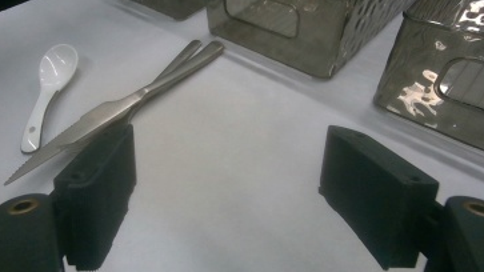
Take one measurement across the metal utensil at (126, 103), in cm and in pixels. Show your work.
Physical size ≈ 22.8 cm
Endpoints: (6, 185), (217, 43)
Size in the image = sqrt((217 - 6)^2 + (185 - 43)^2) = 254 px
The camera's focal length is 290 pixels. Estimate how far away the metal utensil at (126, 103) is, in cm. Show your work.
Depth = focal length * physical size / size in the image = 290 * 22.8 / 254 = 26.0 cm
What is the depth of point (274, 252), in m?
0.17
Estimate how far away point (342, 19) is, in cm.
21.5
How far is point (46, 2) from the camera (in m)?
0.46
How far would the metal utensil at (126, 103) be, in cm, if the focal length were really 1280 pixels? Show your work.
Depth = focal length * physical size / size in the image = 1280 * 22.8 / 254 = 114.9 cm
